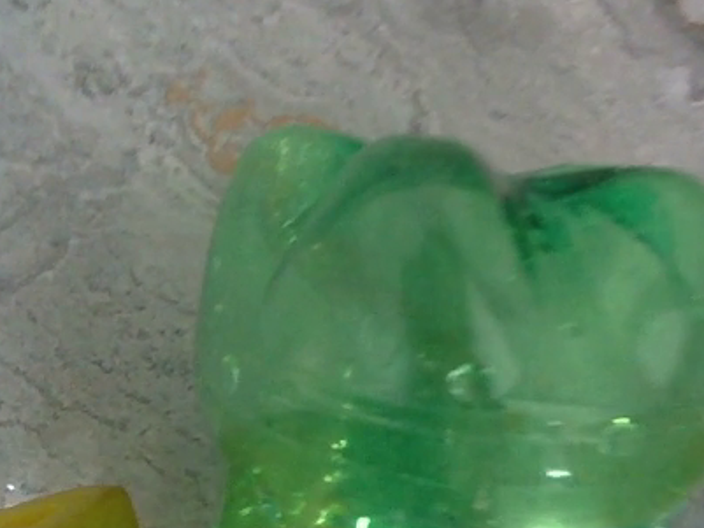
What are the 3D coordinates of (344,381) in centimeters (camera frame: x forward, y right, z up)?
(6.8, -0.1, -1.1)

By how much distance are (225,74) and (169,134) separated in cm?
1.3

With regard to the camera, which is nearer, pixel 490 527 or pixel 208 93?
pixel 490 527

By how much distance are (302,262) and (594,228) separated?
3.0 centimetres

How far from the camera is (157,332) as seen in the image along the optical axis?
0.382 ft

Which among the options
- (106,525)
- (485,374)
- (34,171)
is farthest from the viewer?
(34,171)

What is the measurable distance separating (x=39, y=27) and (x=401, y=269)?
0.259 ft

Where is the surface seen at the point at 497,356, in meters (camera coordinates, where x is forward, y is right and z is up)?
(0.063, 0.014, -0.009)

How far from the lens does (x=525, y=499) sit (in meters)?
0.064

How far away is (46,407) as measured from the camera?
0.115 m

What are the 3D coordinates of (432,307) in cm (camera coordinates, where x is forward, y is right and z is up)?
(6.5, 0.8, -0.4)

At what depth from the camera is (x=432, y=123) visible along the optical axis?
0.120 m

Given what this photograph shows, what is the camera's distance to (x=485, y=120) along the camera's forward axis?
12.1cm

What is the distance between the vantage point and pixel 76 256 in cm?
11.5

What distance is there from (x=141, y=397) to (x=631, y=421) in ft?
0.263

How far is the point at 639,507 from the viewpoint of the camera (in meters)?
0.067

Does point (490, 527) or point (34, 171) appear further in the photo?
point (34, 171)

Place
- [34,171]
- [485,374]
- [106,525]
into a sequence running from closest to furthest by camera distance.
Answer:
[485,374]
[106,525]
[34,171]

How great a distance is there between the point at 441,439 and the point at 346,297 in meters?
0.017

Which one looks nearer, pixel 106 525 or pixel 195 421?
pixel 106 525

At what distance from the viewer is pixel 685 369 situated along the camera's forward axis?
0.069 meters

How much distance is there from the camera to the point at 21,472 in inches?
4.53

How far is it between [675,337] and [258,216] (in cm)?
4.7
